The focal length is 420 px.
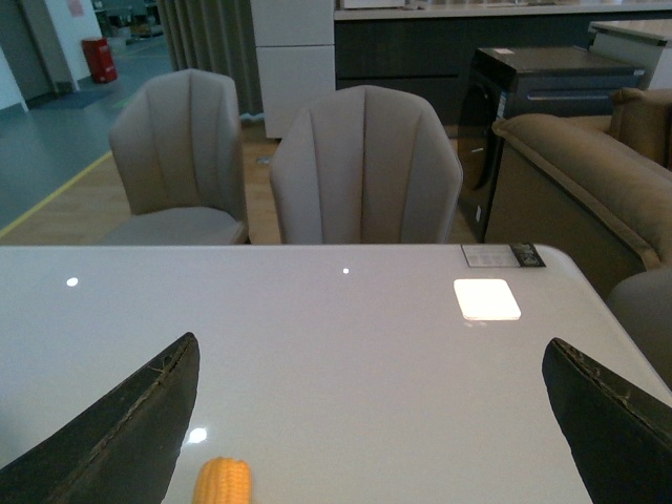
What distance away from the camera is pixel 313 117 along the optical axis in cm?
100.3

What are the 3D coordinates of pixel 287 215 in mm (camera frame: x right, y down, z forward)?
(-119, -100, 1016)

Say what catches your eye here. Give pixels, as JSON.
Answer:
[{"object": "brown sofa", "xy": [587, 167]}]

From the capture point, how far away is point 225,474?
36.8cm

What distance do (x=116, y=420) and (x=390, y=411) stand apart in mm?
466

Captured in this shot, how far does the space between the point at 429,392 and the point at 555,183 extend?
109.2cm

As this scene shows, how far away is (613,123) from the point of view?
1.50m

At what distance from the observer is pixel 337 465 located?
1.429 ft

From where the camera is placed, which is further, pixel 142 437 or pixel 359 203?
pixel 359 203

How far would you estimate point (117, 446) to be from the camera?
0.07m

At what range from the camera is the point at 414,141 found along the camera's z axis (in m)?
1.00

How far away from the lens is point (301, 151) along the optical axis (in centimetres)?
99.9

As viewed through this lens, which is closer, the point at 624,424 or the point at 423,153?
the point at 624,424

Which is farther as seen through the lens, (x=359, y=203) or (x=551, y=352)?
(x=359, y=203)

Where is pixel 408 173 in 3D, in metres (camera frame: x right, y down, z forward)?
(0.177, -0.203, 1.021)

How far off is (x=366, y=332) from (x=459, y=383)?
149 millimetres

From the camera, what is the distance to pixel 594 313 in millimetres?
646
